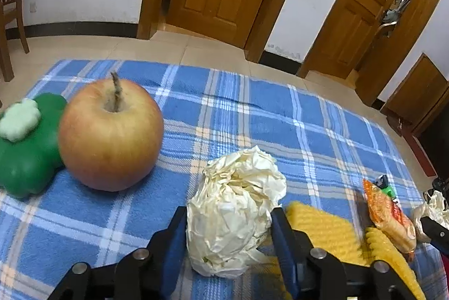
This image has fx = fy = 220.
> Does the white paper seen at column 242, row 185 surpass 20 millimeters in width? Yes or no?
yes
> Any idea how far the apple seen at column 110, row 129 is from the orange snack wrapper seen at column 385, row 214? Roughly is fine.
approx. 226 millimeters
